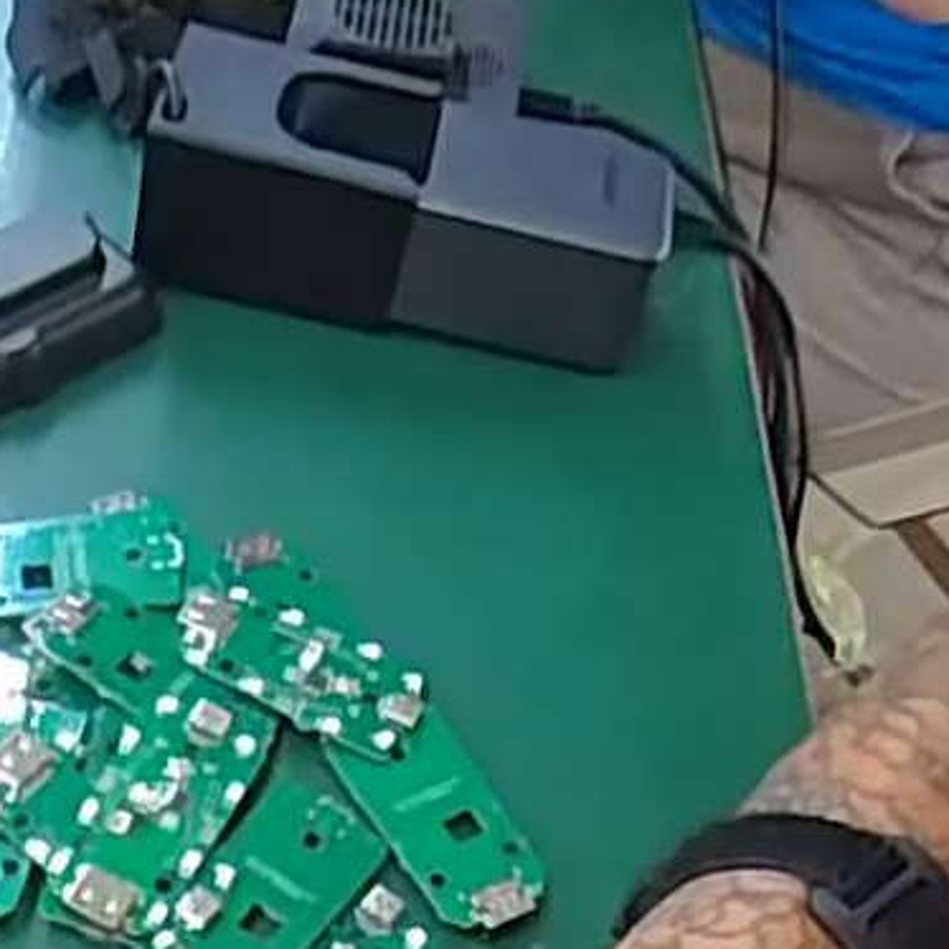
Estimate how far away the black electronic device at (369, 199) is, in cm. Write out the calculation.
Edges: (145, 145), (664, 264)
Real size ≈ 16.3 cm
Size in the image = √((664 − 145)² + (264 − 145)²) = 532 px
Focal length ≈ 1650 px
Distance = focal length × real size / size in the image = 1650 × 16.3 / 532 = 50.6 cm
